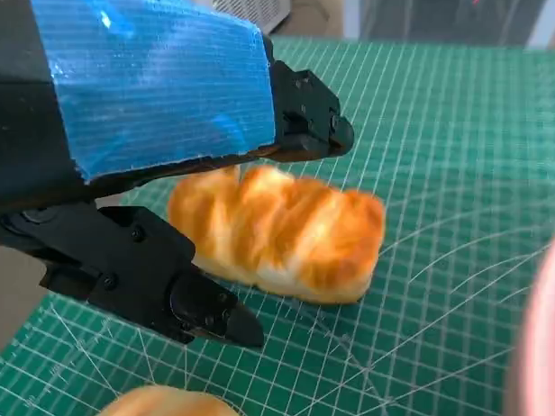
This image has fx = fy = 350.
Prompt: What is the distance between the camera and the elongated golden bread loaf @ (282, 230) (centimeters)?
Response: ~15.9 centimeters

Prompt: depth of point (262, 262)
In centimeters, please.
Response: ~16.0 centimeters

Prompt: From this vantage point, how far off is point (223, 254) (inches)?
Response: ~6.6 inches

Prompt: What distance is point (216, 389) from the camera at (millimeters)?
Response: ~160 millimeters

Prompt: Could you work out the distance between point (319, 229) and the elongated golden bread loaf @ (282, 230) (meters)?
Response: ~0.017 meters

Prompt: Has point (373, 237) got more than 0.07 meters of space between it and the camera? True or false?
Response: true

